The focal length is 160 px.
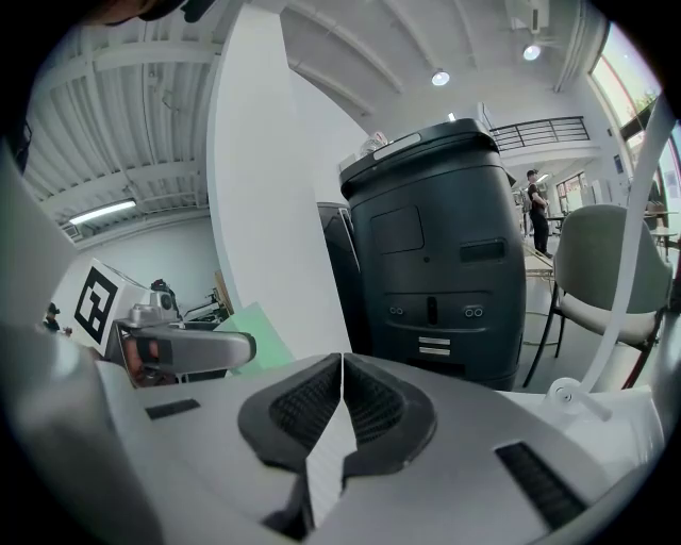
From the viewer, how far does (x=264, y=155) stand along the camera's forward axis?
295 millimetres

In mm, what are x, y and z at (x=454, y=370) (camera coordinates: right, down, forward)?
(360, 314, 407)

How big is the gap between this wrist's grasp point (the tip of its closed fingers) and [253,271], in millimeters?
247

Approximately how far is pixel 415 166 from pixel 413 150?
2.00 inches

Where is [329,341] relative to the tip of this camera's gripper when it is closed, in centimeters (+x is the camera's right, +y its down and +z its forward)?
(-2.8, 12.8, 30.1)

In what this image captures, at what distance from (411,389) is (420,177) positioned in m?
0.46

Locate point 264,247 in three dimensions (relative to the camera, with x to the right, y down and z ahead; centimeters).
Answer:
(-15.6, -5.1, 30.1)

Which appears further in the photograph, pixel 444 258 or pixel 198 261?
pixel 198 261

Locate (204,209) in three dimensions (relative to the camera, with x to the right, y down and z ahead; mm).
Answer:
(-2499, -1160, 2280)

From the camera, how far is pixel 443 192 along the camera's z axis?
34.1cm

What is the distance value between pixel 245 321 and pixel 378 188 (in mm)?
476

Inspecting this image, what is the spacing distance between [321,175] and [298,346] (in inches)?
70.03

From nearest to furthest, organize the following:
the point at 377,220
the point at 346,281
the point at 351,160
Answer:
the point at 377,220, the point at 346,281, the point at 351,160

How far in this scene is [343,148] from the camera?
6.112 ft

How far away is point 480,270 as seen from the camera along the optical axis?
0.33 m

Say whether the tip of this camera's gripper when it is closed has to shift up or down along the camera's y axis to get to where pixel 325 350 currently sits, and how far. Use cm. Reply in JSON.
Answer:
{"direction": "down", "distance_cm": 15.0}

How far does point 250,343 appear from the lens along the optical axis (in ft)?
0.36

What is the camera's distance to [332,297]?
0.42 m

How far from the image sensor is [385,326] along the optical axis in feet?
1.79

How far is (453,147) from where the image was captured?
11.15 inches

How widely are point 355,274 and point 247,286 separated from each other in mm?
678

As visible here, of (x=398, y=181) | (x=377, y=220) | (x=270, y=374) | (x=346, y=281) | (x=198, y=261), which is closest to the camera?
(x=270, y=374)

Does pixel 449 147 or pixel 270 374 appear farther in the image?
pixel 449 147

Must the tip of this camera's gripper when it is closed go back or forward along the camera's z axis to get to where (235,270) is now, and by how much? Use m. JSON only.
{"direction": "forward", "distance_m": 0.154}

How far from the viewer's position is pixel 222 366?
93mm

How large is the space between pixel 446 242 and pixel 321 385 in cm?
42.0

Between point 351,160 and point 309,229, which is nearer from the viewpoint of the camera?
point 309,229
